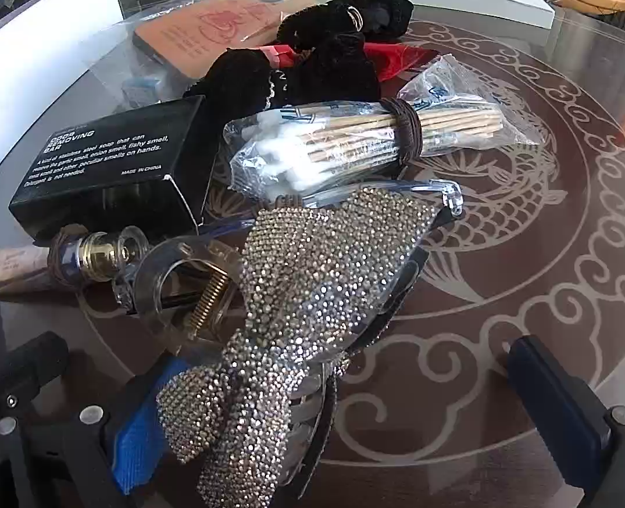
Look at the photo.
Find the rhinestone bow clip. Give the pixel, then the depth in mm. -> <291, 301>, 80 mm
